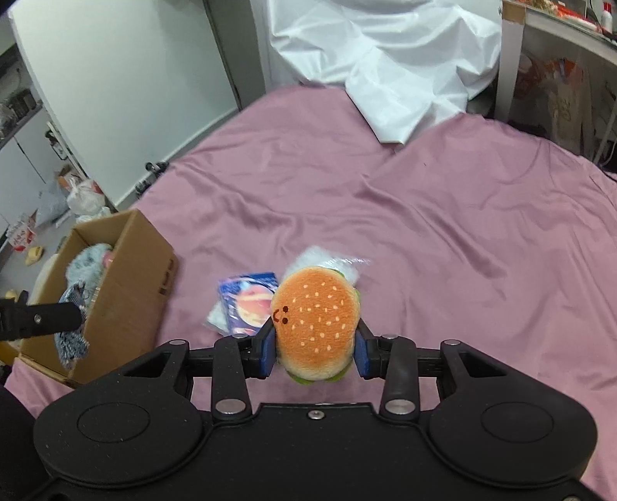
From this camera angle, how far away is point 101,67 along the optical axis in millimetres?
825

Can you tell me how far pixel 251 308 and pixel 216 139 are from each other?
398 millimetres

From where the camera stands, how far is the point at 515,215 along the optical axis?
0.855ft

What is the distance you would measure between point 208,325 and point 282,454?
22.2 centimetres

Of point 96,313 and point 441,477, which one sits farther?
point 96,313

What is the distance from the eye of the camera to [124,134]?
3.564 feet

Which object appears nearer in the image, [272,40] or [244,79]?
[272,40]

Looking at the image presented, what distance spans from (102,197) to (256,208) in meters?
1.261

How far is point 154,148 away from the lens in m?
1.253

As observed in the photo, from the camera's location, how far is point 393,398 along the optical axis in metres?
0.060

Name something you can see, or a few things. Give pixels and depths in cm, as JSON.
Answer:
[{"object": "burger plush", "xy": [316, 314], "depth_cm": 12.0}]

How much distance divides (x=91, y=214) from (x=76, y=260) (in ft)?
3.665

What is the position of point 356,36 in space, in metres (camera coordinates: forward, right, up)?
(0.560, 0.114, 0.527)

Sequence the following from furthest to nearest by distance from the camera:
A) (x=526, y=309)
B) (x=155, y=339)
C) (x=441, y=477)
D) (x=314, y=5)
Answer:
1. (x=314, y=5)
2. (x=155, y=339)
3. (x=526, y=309)
4. (x=441, y=477)

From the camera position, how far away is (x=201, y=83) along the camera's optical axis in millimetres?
1285

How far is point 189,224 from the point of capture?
1.218 feet

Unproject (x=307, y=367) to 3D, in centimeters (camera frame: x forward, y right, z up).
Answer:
(11.5, -0.1, -4.9)

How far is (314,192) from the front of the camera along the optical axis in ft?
1.156
